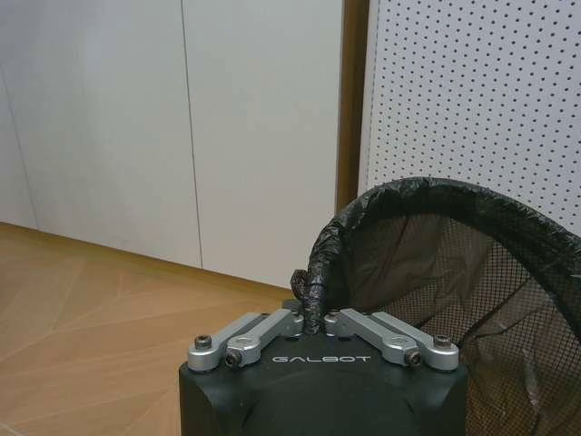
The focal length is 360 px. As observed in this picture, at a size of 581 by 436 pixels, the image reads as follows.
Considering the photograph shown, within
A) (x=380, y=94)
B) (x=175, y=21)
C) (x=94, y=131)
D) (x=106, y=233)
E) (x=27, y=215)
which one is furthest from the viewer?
(x=27, y=215)

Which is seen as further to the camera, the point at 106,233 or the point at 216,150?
the point at 106,233

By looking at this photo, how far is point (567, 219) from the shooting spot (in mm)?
600

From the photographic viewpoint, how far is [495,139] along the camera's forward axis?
61.4cm

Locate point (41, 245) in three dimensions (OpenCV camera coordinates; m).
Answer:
(-0.966, 0.086, 1.372)

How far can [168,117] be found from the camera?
0.930 meters

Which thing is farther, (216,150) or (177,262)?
(177,262)

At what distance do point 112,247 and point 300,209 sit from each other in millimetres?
716

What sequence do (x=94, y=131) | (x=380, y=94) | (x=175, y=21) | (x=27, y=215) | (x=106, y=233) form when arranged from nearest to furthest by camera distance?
1. (x=380, y=94)
2. (x=175, y=21)
3. (x=94, y=131)
4. (x=106, y=233)
5. (x=27, y=215)

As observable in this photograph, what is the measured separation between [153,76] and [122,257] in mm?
647

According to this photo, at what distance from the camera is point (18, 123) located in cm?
120.6

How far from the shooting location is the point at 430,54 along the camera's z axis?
2.035 ft

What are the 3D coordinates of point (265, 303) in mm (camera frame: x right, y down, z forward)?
(-72, 222, 989)

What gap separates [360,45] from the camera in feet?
2.378

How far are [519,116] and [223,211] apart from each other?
2.207 ft

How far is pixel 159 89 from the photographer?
3.010ft

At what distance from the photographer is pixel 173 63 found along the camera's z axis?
2.873 ft

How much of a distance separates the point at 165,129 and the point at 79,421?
0.679 meters

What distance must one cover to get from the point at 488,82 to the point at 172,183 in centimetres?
77.9

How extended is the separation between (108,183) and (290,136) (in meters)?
0.639

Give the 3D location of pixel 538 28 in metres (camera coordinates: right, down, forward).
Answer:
(0.381, -0.301, 0.549)

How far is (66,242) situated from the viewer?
1.375 meters
